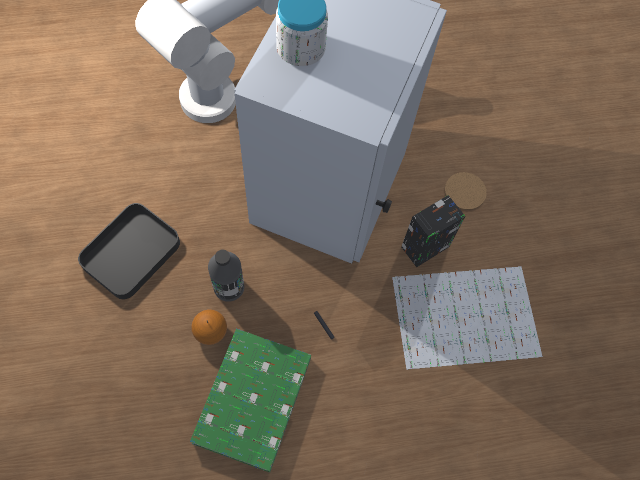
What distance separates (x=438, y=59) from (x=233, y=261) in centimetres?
81.2

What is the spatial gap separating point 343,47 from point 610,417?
3.071ft

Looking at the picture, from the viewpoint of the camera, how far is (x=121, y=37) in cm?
182.0

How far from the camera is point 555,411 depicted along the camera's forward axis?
147.5cm

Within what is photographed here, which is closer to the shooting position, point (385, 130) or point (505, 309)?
point (385, 130)

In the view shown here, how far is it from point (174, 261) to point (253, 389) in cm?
34.8

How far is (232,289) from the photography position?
1481 mm

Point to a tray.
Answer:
(129, 250)

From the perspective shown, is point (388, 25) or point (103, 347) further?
point (103, 347)

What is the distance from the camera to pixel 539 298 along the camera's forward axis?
157.6 cm

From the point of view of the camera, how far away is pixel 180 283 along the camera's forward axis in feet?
5.102

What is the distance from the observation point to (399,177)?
168.7 centimetres

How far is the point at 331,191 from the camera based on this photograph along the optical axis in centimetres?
133.1

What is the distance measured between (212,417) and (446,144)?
84.9 centimetres

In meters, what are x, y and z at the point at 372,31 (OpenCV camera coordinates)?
(0.091, -0.363, 1.232)

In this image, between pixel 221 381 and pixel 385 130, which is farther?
pixel 221 381

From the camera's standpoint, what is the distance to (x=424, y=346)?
1520 mm

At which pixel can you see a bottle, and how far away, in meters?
[226,275], 1.424 meters

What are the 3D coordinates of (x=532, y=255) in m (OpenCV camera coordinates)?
(0.486, 0.035, 1.619)
